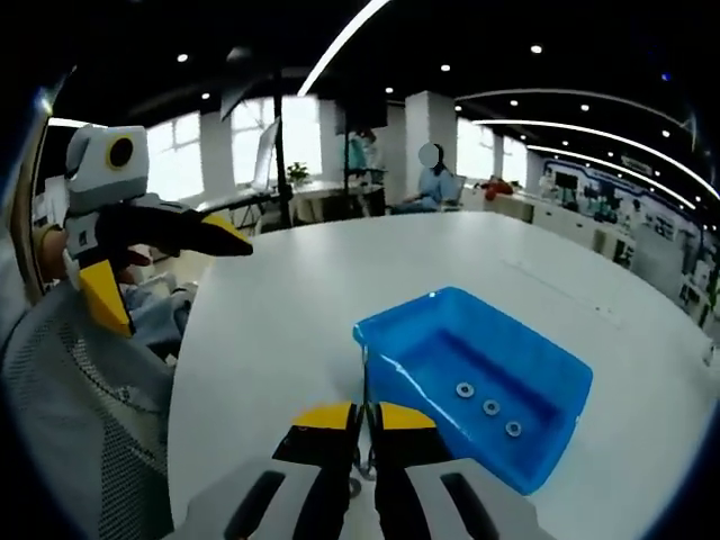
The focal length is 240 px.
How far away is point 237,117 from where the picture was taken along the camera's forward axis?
2.84m

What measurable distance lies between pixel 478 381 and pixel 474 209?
3.12 metres

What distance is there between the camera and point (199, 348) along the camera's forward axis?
221 mm

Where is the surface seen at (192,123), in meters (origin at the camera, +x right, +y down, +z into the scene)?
(-2.902, -2.806, 2.501)

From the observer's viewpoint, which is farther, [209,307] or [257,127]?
[257,127]

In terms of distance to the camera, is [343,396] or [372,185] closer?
[343,396]

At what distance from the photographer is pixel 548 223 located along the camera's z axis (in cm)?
186.8

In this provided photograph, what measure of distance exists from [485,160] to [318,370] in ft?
19.47

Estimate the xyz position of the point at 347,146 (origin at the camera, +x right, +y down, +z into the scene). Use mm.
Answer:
(-121, -1032, 1516)

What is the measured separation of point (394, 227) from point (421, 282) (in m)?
0.34

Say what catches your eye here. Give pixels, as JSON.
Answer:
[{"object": "tweezers", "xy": [366, 377]}]

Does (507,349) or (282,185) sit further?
(282,185)

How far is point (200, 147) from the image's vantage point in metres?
2.79

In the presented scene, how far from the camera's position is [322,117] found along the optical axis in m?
3.39

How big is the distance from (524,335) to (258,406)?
232 millimetres

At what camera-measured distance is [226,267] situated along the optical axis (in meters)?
0.43

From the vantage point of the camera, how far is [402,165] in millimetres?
4144

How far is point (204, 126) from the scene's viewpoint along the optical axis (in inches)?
103.85
